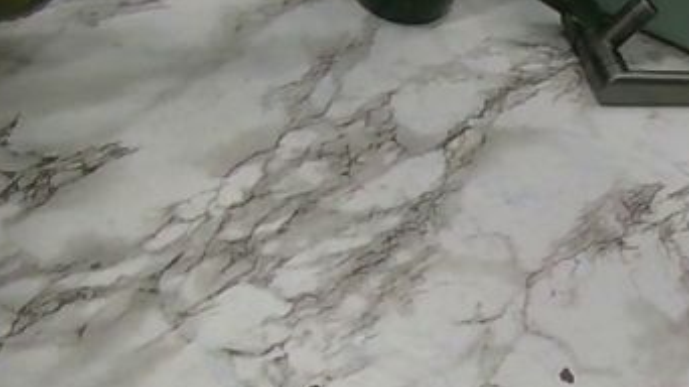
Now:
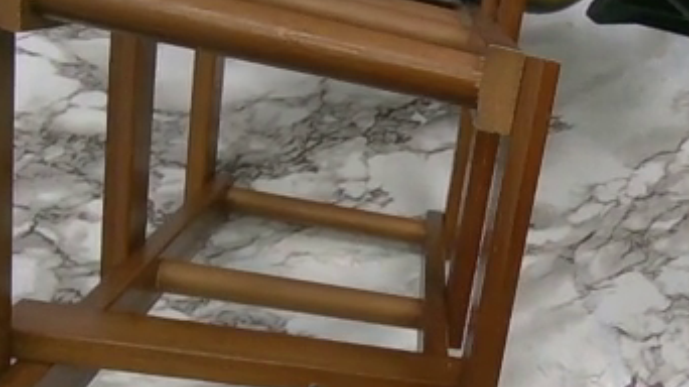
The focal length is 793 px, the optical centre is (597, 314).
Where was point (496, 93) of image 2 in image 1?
moved
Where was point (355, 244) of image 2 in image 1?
out of view
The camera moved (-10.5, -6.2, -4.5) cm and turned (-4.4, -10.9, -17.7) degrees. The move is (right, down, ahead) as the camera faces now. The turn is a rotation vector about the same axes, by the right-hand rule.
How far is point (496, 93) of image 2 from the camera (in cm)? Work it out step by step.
Same point in image 1: it moved, so can't triangulate
Depth ≈ 18.8 cm
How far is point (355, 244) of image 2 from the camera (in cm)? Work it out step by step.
Same point in image 1: out of view, so can't triangulate
Depth ≈ 41.0 cm
